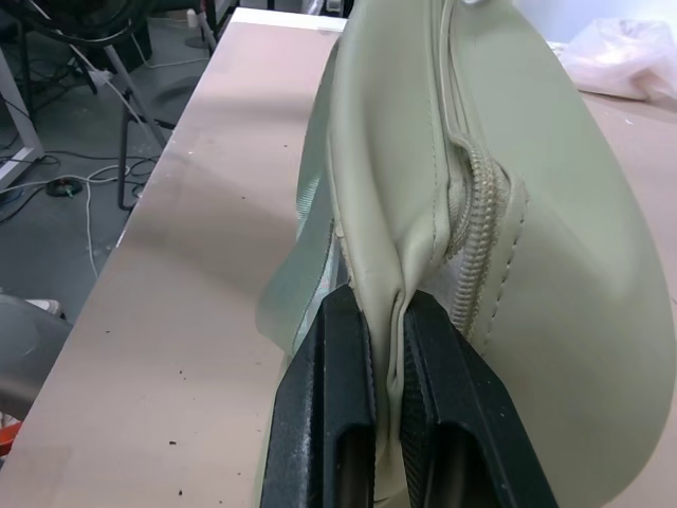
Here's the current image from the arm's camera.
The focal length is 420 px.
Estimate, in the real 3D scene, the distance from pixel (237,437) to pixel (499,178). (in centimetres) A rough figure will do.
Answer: About 17 centimeters, straight-line.
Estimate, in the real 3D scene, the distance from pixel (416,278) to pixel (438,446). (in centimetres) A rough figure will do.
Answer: About 3 centimeters, straight-line.
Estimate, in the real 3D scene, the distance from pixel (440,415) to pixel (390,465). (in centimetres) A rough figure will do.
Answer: About 2 centimeters, straight-line.
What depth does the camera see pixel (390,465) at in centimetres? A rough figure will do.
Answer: I'd say 7 centimeters.
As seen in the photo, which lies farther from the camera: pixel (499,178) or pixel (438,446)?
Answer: Pixel (499,178) is further away.
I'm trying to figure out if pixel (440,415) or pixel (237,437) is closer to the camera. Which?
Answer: Pixel (440,415), by the look of it.
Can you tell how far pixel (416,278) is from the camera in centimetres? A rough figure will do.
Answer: Estimated at 8 centimeters.
